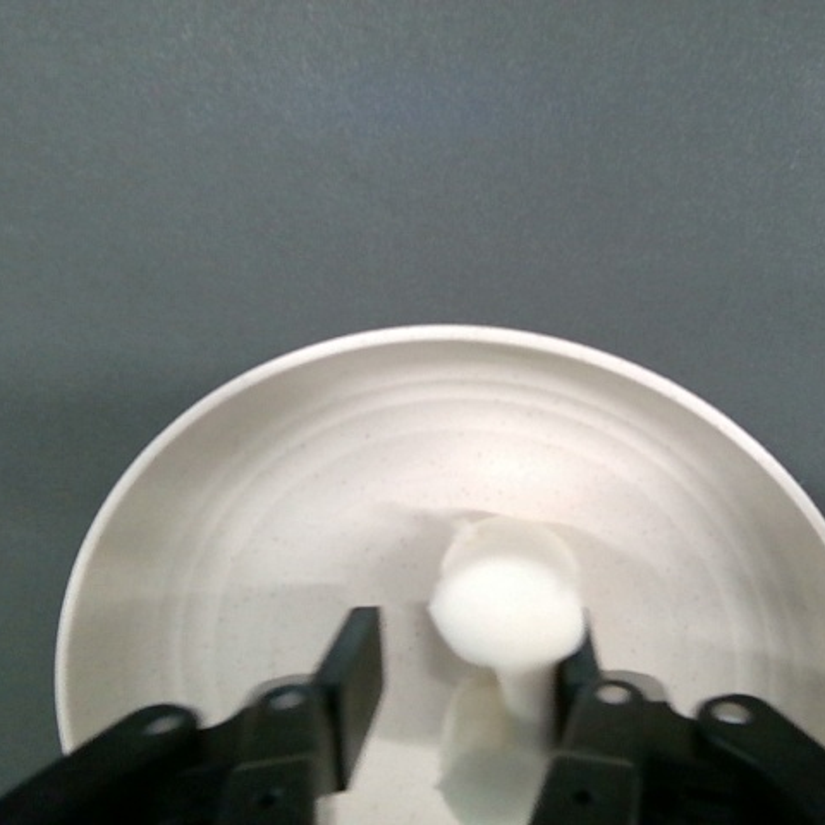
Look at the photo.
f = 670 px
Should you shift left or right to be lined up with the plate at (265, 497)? left
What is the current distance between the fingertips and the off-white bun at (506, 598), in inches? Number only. 1.7
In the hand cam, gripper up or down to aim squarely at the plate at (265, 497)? up
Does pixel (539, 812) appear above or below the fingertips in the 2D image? below
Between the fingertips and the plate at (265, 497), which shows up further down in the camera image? the fingertips
